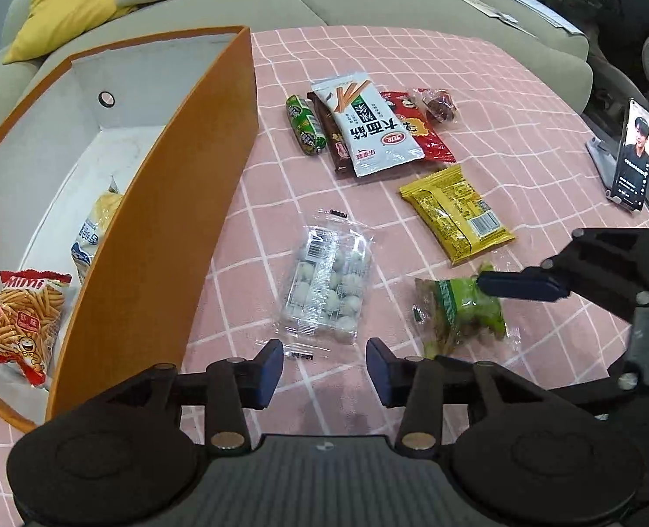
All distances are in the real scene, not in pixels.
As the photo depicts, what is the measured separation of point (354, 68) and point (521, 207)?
27.4cm

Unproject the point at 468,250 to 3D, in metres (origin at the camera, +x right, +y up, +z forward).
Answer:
(0.112, 0.011, 0.236)

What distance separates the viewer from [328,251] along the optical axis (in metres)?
0.233

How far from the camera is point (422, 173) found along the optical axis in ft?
0.937

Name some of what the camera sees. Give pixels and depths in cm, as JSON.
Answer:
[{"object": "pink cloth", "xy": [496, 121], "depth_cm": 34.1}, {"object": "orange box", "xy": [161, 221], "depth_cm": 14.7}]

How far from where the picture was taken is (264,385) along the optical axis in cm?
10.1

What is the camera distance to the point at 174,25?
46.0 cm

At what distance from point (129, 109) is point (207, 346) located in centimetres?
27.2

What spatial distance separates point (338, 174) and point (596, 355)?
286 millimetres

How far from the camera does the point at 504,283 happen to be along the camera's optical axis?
162mm

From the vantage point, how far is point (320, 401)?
188 millimetres

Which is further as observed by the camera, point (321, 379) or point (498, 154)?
point (498, 154)

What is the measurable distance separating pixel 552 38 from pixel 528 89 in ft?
2.014

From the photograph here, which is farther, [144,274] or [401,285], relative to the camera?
[401,285]

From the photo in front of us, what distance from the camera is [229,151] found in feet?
0.753

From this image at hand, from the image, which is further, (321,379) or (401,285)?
(401,285)

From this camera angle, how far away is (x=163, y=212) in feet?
0.485

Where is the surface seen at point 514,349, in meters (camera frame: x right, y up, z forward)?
(0.140, -0.063, 0.204)
